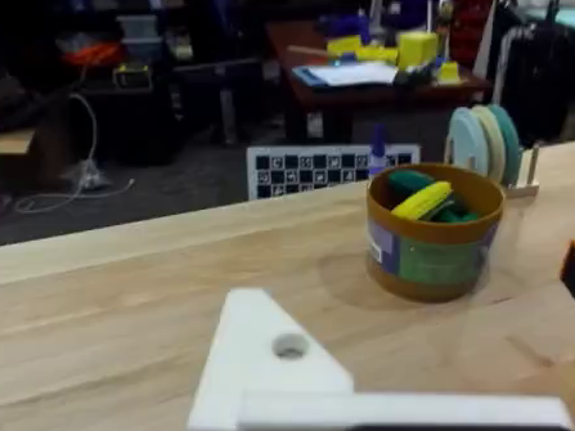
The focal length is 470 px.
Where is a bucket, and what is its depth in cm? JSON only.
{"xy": [426, 256], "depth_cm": 44.4}
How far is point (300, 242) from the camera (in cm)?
57.8
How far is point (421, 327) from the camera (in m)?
0.450
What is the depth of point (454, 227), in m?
0.420
